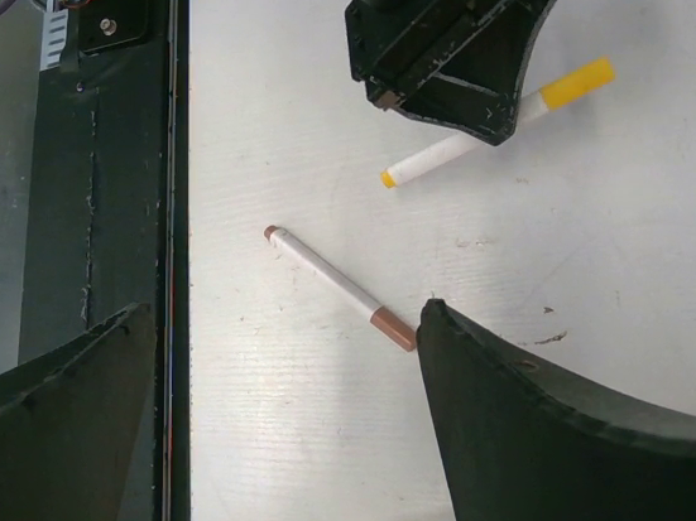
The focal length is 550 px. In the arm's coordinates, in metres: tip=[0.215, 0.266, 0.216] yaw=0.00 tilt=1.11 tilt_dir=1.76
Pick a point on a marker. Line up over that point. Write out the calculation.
Marker: at (373, 309)
Spot straight below the gripper: (398, 339)
Offset right in the picture ≈ -0.015 m
Offset up in the picture ≈ 0.019 m
Picture right, in the arm's axes = (cos(yaw), sin(yaw)) = (cos(0.00), sin(0.00)) = (1.000, 0.000)
Picture up, in the arm's axes = (-sin(yaw), cos(yaw)) = (0.000, 1.000)
Move = offset right · picture right + offset up · picture up = -0.015 · (1.000, 0.000) + 0.019 · (0.000, 1.000) = (-0.015, 0.019) m
New position = tip + move = (0.215, 0.266) + (-0.015, 0.019) = (0.200, 0.285) m
Length of the move = √((-0.015)² + 0.019²) = 0.024 m
Lined up before moving (within 0.02 m)? 0.024 ≥ 0.02, so no
